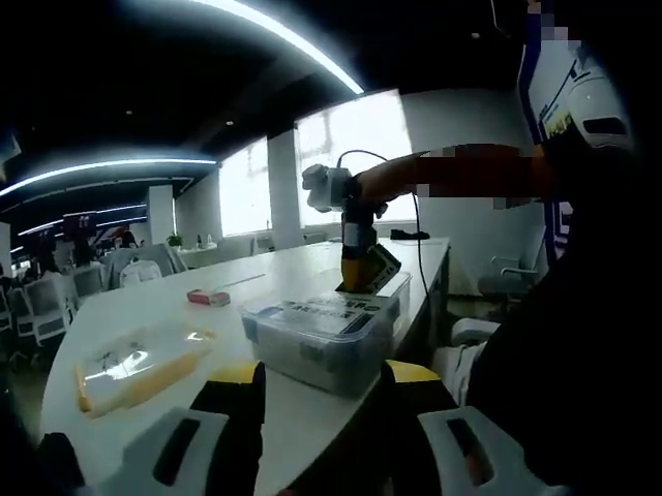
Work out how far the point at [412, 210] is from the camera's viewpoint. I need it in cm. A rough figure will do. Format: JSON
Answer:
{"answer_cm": 238}
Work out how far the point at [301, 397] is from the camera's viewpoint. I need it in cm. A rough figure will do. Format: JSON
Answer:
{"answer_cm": 18}
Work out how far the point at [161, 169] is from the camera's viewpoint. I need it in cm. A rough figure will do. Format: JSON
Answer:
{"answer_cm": 367}
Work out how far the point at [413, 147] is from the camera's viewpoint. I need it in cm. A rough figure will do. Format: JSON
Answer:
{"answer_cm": 217}
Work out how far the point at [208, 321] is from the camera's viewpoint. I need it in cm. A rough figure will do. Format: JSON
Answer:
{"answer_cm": 37}
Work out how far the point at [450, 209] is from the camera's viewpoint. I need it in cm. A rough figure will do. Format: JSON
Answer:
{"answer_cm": 210}
